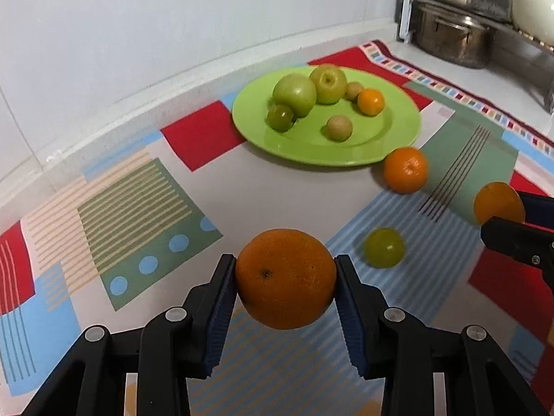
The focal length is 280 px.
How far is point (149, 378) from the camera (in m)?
0.049
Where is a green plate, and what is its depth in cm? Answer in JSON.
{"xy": [375, 135], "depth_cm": 29.2}
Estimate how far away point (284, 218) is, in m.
0.227
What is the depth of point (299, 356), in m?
0.151
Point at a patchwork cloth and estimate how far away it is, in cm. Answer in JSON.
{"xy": [117, 247], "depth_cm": 20.8}
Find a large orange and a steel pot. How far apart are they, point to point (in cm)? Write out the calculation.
Large orange: pixel (286, 272), depth ≈ 9.6 cm
Steel pot: pixel (457, 37), depth ≈ 43.8 cm
Offset in the image plane ≈ 49.2 cm
Depth offset = 43.8 - 9.6 = 34.2 cm
Total distance = sqrt(offset in the image plane^2 + depth offset^2) = sqrt(49.2^2 + 34.2^2) = 59.9 cm
